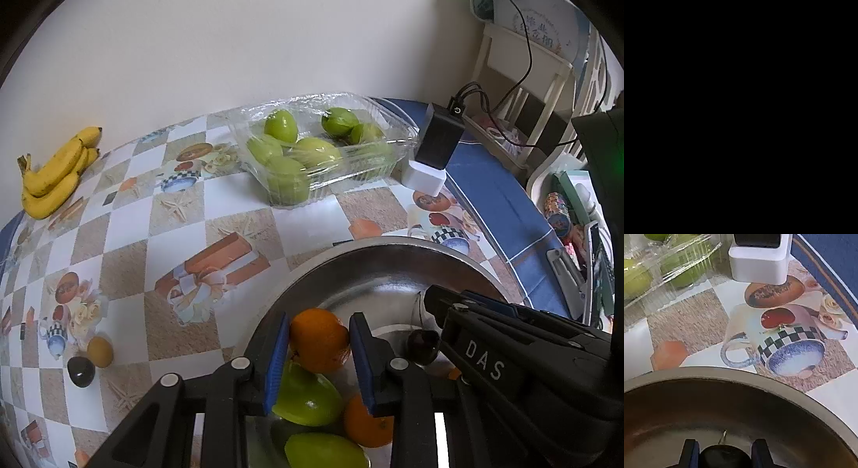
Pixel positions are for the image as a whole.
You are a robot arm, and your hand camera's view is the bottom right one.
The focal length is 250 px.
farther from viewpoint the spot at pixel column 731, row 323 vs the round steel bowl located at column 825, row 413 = the spot at pixel column 731, row 323
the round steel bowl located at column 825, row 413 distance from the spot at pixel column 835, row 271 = 15 centimetres
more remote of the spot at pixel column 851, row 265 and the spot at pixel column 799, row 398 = the spot at pixel column 851, row 265
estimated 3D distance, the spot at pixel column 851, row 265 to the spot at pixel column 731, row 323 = 13 centimetres
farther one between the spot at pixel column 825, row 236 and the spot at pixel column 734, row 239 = the spot at pixel column 825, row 236
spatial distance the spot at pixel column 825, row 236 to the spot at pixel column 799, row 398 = 20 centimetres
